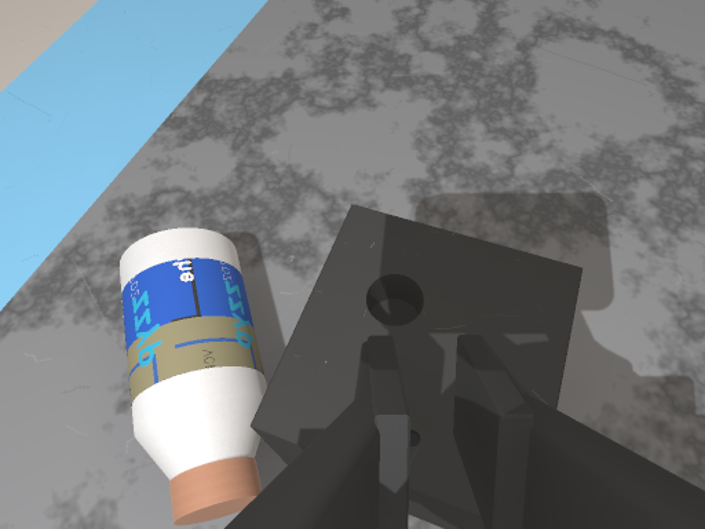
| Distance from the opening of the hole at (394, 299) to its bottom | 0.7 inches |
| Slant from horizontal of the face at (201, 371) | 17° |
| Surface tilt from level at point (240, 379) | 48° |
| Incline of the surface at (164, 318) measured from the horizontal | 6° |
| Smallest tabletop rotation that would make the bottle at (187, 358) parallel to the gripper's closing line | 73° |
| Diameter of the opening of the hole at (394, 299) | 0.7 inches |
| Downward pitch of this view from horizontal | 60° |
